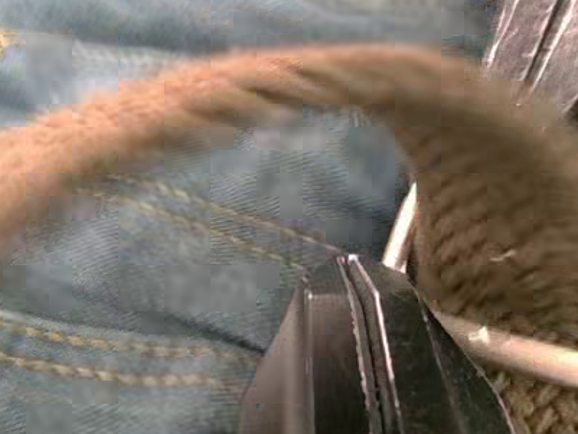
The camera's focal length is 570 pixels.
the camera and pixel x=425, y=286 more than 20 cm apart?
No.

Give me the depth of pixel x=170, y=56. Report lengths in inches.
Approx. 6.0 in.

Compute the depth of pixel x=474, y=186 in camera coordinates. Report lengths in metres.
Approx. 0.072 m.

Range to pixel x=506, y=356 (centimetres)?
Approx. 8.0 cm.

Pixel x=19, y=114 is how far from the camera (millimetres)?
Approx. 147 mm.

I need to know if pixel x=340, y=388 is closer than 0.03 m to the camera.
No.

